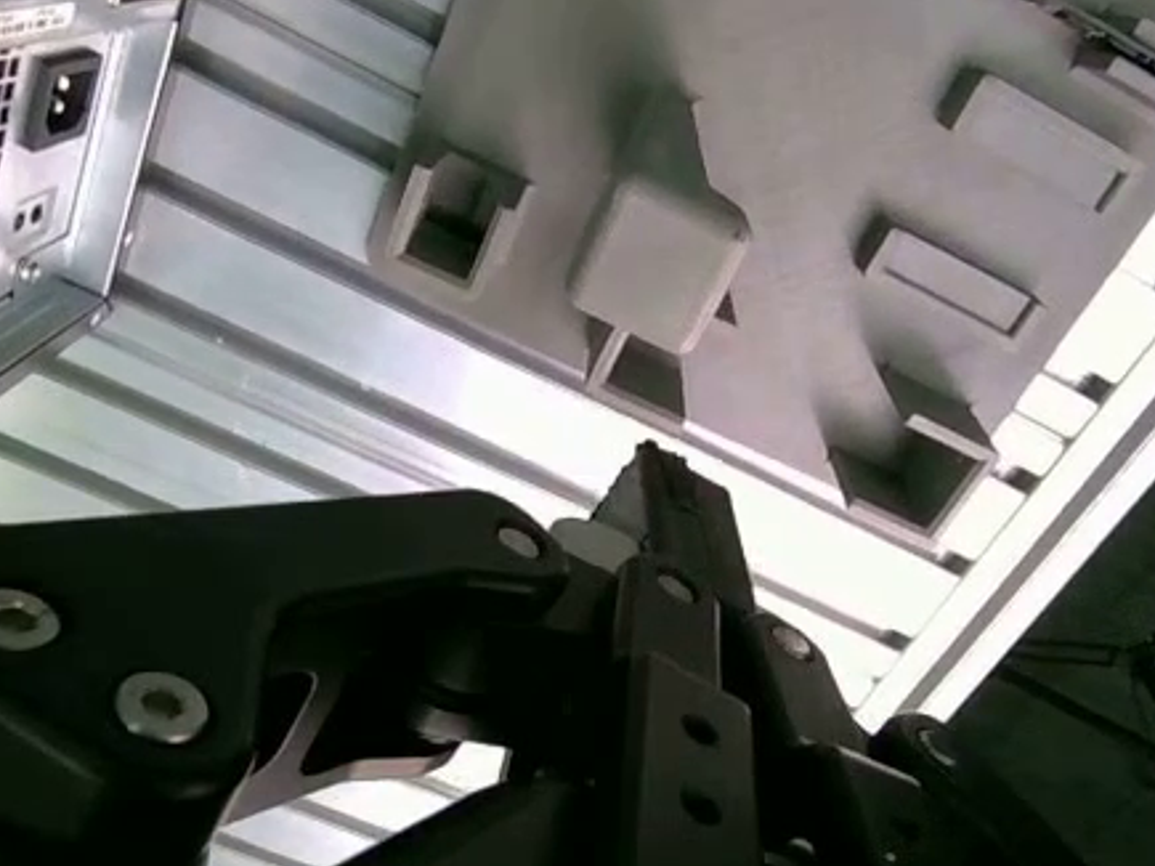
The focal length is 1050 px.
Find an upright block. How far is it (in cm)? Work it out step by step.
Position in the image: (654, 243)
Opposite edges: (608, 192), (743, 252)
Span in the image = √((743 - 608)² + (252 - 192)²) = 148 px
True span ≈ 2.8 cm
Depth = focal length · true span / span in the image = 1050 · 2.8 / 148 = 19.9 cm
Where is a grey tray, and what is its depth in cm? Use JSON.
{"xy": [808, 83], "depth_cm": 30.7}
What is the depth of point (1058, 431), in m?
0.37
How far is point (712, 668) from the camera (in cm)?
11.1
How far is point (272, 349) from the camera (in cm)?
36.4
